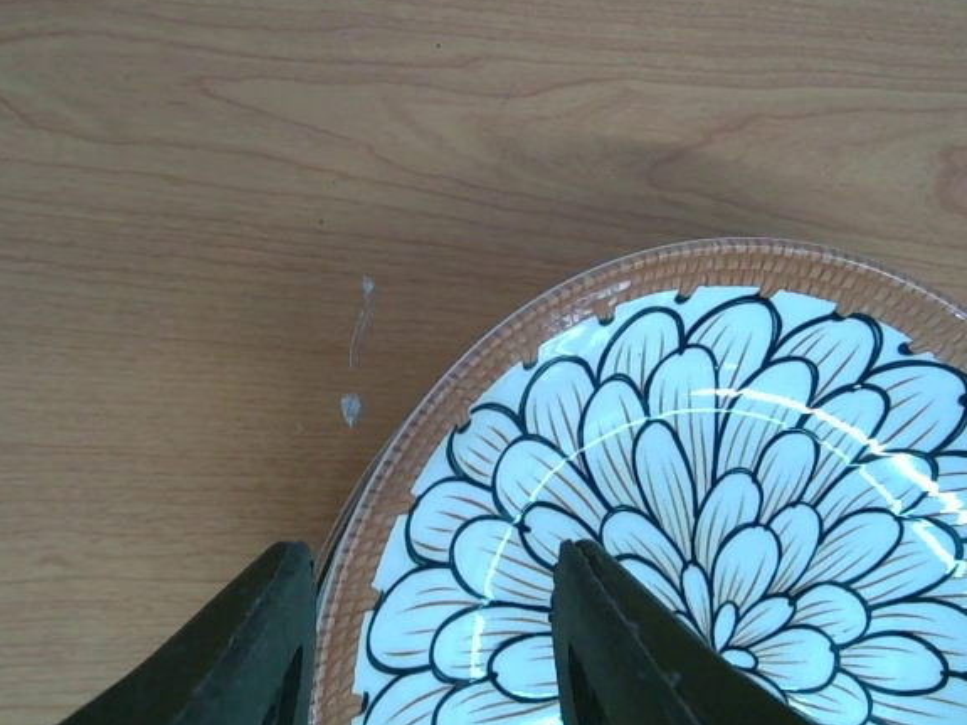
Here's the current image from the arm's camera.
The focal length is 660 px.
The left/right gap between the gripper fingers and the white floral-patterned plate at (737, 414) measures 82 mm to the right.
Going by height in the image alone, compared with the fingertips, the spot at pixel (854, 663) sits lower.
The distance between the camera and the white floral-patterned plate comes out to 176 mm.
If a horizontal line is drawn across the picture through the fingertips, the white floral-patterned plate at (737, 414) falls above it.
